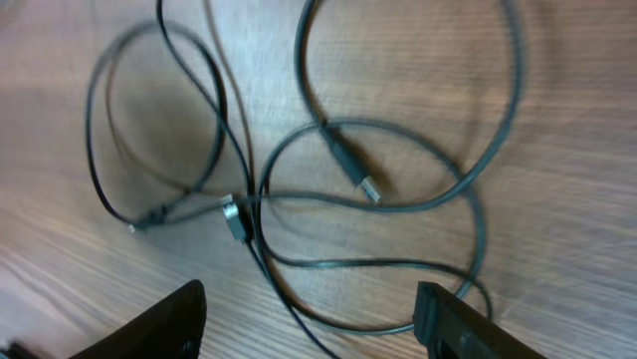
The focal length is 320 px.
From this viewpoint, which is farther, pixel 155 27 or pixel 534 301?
pixel 155 27

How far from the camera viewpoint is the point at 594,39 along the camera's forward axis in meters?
0.128

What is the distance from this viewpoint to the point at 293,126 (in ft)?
0.635

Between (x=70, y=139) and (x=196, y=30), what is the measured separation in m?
0.183

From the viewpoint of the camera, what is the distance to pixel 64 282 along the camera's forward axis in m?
0.354

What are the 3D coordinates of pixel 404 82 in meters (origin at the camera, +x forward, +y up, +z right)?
(0.162, 0.048, 0.045)

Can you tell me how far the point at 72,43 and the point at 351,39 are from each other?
9.89 inches

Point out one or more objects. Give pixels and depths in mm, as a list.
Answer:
- crossing [256,197]: 215 mm

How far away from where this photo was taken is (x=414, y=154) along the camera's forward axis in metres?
0.166

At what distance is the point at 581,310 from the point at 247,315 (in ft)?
0.659

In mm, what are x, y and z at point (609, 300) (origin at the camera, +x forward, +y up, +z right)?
(142, -54, 130)

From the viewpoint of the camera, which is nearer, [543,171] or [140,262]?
[543,171]

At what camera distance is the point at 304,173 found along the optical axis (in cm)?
19.6

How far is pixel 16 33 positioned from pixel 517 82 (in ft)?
1.373

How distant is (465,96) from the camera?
0.151 m

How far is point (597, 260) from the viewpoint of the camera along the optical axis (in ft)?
0.462

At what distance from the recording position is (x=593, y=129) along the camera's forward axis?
133mm

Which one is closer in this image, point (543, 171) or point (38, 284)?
point (543, 171)
